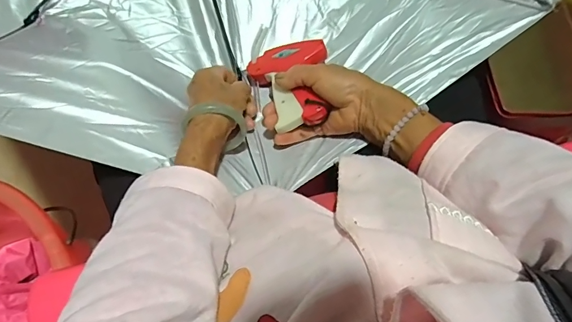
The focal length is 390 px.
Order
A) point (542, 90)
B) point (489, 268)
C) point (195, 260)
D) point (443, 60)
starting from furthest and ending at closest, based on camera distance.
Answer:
point (542, 90) → point (443, 60) → point (195, 260) → point (489, 268)

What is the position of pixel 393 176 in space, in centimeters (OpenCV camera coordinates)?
(9.3, 1.4, 34.0)

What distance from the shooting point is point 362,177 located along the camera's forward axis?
344 millimetres

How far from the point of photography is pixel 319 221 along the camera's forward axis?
288 mm

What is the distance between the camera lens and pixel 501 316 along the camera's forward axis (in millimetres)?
203

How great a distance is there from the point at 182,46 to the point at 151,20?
0.160ft

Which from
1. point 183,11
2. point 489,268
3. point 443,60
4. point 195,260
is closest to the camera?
point 489,268

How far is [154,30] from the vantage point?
0.487m

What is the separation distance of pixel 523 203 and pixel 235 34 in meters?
0.377

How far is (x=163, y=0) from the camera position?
19.44 inches

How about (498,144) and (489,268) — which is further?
(498,144)

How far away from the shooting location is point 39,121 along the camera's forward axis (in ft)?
1.213

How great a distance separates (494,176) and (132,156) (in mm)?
328

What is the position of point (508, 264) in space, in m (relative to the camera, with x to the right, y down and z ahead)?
(0.152, 0.070, 0.265)

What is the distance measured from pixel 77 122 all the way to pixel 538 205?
1.341 ft

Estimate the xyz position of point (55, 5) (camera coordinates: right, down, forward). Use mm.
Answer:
(-273, -184, 460)

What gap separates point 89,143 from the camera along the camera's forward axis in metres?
0.378

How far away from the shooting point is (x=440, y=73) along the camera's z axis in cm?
42.9

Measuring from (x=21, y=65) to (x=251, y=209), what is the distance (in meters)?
0.289

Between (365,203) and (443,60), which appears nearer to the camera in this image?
(365,203)

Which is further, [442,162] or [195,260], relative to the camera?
[442,162]

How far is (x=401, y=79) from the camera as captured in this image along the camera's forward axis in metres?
0.443

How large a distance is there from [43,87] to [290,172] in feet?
0.883
